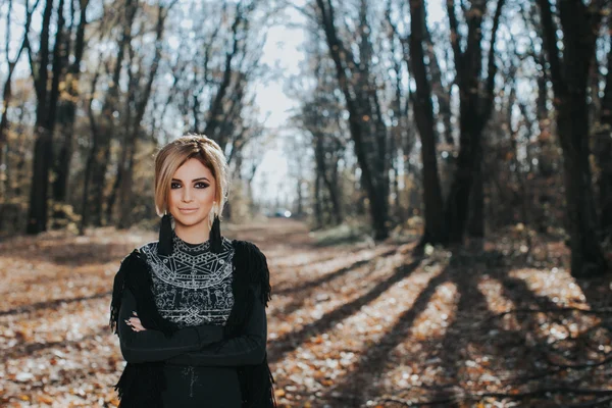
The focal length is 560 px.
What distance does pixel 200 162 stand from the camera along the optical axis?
7.49 ft

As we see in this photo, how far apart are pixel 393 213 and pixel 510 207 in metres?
12.9

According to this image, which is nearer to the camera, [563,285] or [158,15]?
[563,285]

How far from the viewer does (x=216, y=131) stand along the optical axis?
3070 centimetres

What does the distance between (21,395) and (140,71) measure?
2183 cm

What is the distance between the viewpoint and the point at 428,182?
15.3 meters

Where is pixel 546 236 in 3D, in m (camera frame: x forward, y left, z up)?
(17.70, -7.66, -1.02)

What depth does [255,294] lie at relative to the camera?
2.26 metres

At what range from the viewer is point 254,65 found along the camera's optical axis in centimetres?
2978

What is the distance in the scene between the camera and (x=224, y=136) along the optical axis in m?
31.5

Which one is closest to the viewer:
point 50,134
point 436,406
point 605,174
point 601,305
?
point 436,406

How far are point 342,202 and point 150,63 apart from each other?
22.1m

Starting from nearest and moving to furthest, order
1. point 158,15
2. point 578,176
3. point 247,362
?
point 247,362 < point 578,176 < point 158,15

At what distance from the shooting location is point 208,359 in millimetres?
2113

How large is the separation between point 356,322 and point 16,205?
2028cm

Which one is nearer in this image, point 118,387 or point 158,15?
point 118,387

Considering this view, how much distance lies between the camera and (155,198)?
2.29m

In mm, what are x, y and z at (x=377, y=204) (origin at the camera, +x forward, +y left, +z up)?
(22000, -2849, -20)

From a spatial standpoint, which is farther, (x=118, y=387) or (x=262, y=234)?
(x=262, y=234)

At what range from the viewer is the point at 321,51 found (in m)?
30.0

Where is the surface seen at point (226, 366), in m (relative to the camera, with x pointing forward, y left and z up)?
(2.20, 0.31, -0.64)

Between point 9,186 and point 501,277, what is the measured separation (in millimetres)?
19836

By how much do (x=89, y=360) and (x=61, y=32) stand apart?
15.8 metres
